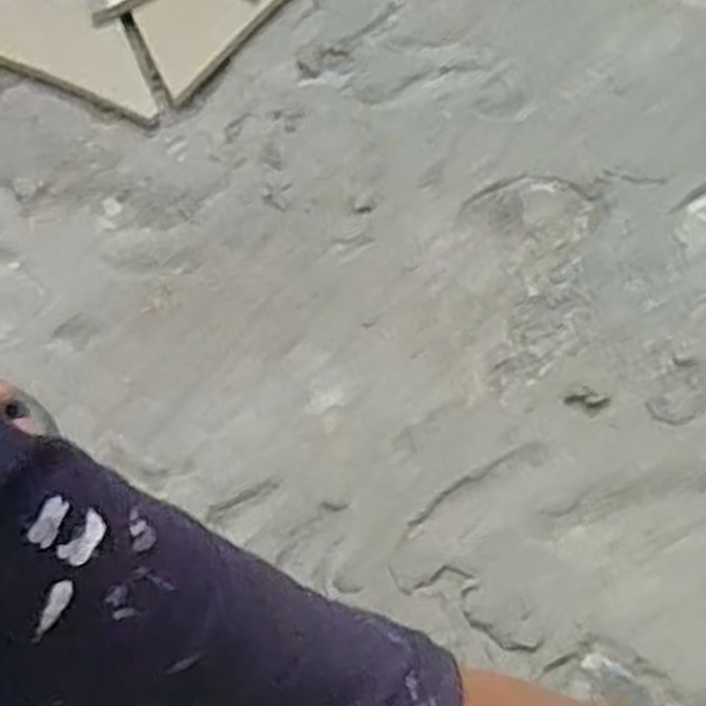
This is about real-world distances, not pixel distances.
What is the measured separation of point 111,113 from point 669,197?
37.7cm

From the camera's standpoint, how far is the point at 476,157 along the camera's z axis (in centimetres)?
68.1

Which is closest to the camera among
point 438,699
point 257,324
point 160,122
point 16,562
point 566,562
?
point 16,562

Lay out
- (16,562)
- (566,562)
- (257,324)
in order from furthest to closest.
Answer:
(257,324), (566,562), (16,562)

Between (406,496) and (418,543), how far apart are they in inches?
1.14

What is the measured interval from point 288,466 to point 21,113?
0.319 m

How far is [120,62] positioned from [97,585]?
0.471m

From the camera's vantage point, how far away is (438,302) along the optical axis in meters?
0.627

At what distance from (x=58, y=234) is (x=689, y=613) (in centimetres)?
44.4

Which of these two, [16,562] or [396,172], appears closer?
[16,562]

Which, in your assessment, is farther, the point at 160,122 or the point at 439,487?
the point at 160,122

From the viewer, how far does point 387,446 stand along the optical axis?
58.3 centimetres

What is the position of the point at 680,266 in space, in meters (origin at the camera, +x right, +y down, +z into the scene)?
(0.210, -0.054, 0.651)

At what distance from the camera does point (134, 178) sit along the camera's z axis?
0.665 metres

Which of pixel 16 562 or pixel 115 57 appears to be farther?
pixel 115 57

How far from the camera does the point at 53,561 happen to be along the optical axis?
320 millimetres

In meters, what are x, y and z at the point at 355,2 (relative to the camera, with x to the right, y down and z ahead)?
(0.002, -0.251, 0.745)

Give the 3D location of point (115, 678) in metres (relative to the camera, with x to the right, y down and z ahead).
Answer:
(-0.088, 0.120, 0.358)

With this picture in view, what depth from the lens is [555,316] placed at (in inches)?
24.57

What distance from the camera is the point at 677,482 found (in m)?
0.579

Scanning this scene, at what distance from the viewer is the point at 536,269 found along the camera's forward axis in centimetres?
64.2

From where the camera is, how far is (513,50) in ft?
2.379

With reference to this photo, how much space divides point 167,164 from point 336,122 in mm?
118
